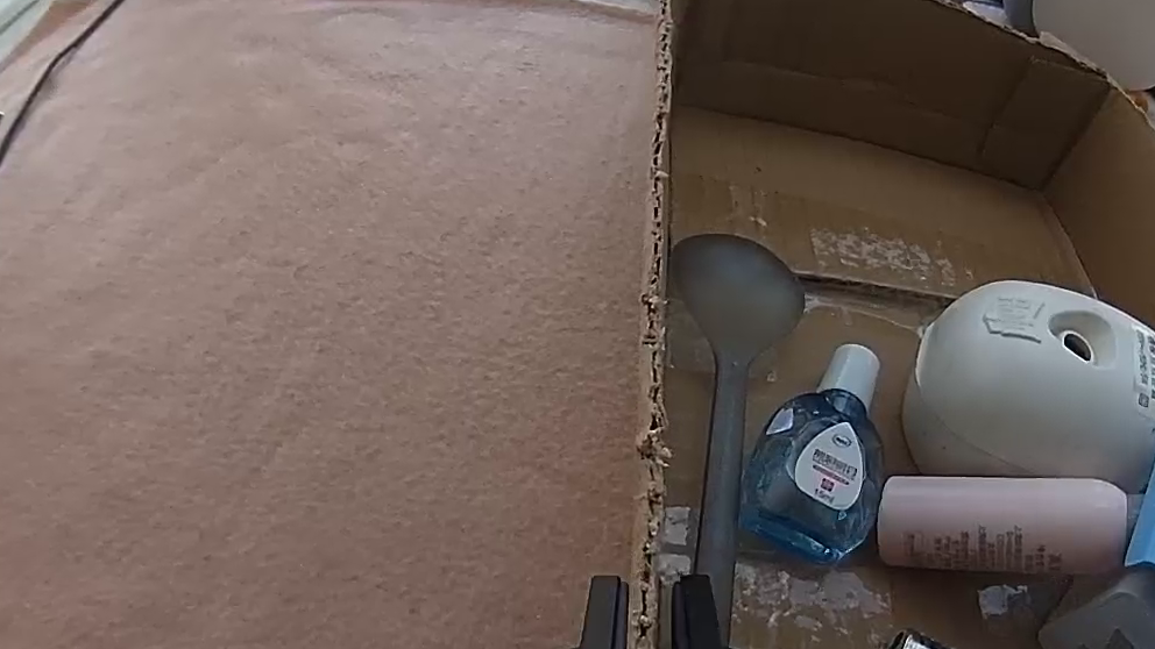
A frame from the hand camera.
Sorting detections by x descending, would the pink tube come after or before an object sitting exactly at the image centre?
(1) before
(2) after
(1) before
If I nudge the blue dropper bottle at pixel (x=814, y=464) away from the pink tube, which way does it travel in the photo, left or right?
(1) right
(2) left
(2) left
